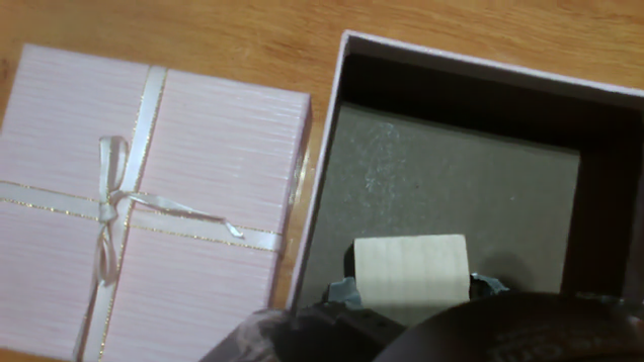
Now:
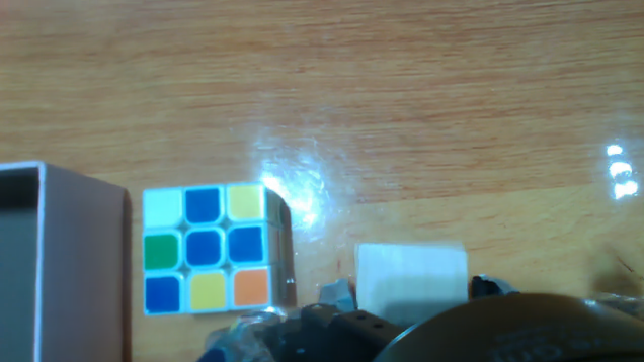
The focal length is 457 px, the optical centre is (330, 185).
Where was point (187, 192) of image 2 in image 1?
out of view
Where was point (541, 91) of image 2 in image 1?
out of view
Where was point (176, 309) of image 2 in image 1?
out of view
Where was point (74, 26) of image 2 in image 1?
out of view
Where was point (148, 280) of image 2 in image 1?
out of view
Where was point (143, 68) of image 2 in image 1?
[614, 30]
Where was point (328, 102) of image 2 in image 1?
out of view
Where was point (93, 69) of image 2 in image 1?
[566, 18]
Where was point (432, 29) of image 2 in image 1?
out of view
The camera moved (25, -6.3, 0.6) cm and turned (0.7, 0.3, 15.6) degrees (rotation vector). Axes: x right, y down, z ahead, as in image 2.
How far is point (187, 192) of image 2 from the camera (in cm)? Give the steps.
In image 1: out of view, so can't triangulate
Estimated depth ≈ 20.4 cm
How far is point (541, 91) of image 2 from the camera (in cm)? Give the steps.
In image 1: out of view, so can't triangulate
Estimated depth ≈ 26.5 cm
